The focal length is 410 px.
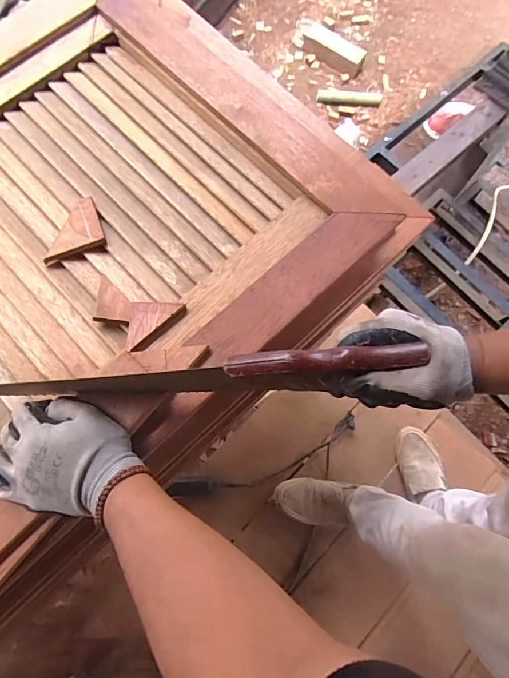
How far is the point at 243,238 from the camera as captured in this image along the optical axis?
1.723ft

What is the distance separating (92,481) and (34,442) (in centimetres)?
6.1

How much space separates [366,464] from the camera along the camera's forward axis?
1.109m

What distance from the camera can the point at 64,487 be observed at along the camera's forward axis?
14.48 inches

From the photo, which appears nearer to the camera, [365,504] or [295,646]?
[295,646]

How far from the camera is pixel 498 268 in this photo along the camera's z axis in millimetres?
1824

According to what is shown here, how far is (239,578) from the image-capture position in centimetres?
27.3

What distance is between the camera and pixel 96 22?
599mm

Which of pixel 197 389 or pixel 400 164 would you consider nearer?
pixel 197 389

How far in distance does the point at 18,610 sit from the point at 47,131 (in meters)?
1.077

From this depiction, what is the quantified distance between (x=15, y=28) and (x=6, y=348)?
0.465 meters

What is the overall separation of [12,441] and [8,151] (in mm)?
408

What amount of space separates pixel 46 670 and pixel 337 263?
1.150 meters

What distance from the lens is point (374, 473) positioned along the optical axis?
3.612ft

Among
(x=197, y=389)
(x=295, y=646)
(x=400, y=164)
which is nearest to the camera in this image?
(x=295, y=646)

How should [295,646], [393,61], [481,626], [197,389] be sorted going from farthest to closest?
[393,61], [481,626], [197,389], [295,646]

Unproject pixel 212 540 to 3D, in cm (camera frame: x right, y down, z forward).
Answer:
(-3.1, 15.0, 30.7)

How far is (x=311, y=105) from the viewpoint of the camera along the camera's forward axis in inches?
90.56

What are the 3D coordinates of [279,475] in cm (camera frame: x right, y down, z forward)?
(6.8, 36.4, 110.2)

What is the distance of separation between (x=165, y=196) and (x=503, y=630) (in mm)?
659

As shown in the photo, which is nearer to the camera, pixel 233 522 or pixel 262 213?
pixel 262 213

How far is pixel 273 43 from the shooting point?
2.289 meters

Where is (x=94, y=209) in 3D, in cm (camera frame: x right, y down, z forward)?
(-20.3, -16.4, 52.1)
